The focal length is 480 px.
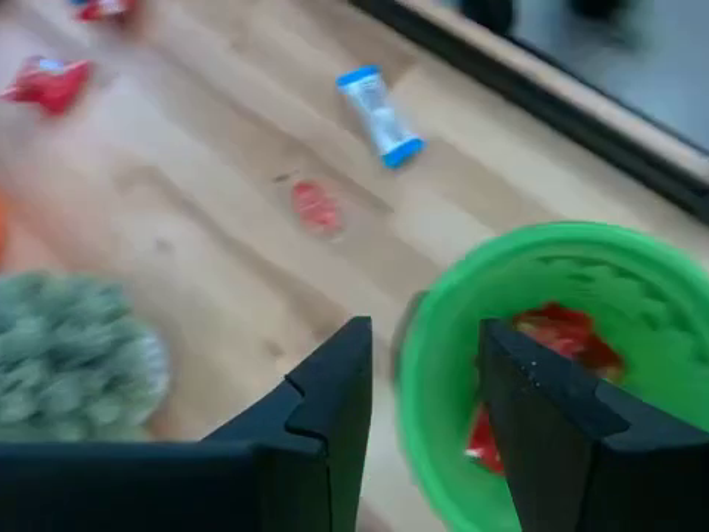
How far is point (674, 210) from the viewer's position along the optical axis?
0.331m

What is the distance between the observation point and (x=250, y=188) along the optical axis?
1.418 ft

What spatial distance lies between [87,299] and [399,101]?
0.283 metres

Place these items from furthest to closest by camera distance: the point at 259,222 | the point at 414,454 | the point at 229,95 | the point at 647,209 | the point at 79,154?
the point at 79,154 → the point at 229,95 → the point at 259,222 → the point at 647,209 → the point at 414,454

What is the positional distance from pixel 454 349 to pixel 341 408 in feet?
0.785

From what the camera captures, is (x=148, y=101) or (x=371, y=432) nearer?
(x=371, y=432)

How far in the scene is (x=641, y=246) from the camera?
21.8 cm

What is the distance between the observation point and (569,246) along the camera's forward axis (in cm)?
23.7

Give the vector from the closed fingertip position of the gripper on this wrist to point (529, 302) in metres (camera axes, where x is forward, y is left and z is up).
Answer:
(0.212, -0.100, -0.007)

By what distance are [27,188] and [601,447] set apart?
0.578 m

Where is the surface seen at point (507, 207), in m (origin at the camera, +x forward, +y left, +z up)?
(0.367, -0.120, 0.046)

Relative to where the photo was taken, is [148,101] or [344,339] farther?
[148,101]

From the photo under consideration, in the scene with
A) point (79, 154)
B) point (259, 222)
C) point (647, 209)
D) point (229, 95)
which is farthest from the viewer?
point (79, 154)

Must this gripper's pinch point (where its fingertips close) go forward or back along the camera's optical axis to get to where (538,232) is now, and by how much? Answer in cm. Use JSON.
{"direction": "forward", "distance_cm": 12.3}

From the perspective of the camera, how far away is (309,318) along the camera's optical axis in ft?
1.301

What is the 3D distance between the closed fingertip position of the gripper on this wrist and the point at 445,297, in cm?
13.1

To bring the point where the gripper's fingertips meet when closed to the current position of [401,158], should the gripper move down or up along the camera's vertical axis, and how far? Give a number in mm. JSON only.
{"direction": "up", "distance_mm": 104}

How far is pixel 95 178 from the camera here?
481 millimetres

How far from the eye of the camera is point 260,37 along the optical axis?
45.7 centimetres

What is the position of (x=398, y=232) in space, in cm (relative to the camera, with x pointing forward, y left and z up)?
(38.8, -3.6, 2.7)

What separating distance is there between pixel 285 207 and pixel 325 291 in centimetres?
8.2

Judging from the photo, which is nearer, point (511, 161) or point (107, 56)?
point (511, 161)

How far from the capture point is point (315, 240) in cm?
40.7

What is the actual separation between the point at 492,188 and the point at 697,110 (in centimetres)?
107.8

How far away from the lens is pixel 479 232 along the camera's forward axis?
37.0cm

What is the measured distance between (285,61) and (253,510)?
1.515 feet

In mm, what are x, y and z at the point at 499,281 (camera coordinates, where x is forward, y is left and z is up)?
(269, -83, -9)
